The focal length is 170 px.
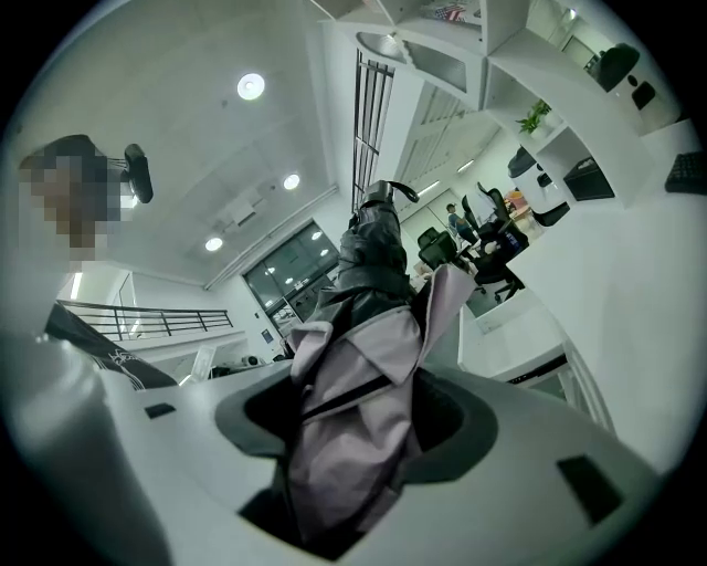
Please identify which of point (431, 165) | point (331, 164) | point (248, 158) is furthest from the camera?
point (331, 164)

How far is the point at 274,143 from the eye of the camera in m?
3.147

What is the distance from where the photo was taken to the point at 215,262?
15.700 feet

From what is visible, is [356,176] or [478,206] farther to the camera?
[356,176]

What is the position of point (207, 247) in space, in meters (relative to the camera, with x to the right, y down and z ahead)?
(-4.225, -0.989, 3.848)

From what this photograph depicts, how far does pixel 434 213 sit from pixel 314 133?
4.710 meters

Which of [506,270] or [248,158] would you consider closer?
[506,270]

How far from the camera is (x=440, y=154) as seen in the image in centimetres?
329.4

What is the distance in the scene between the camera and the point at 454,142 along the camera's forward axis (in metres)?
2.993

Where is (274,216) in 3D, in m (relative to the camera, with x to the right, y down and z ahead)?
(-2.645, -2.183, 5.067)

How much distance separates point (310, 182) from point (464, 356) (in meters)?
5.917

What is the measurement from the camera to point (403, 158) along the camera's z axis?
2.450 meters

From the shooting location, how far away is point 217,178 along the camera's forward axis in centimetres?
293.2

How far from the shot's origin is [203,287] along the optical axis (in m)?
4.768

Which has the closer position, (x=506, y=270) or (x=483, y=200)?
(x=506, y=270)

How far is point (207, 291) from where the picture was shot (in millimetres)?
4827

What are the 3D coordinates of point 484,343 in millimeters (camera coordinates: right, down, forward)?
(516, 245, 537)

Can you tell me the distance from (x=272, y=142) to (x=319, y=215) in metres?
2.841

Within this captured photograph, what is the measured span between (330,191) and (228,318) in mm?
5829

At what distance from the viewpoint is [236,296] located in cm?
526.1

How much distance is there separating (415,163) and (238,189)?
446.3 centimetres

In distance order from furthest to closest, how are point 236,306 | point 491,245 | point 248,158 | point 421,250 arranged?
point 236,306 > point 248,158 > point 421,250 > point 491,245

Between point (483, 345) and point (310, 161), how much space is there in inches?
219.80
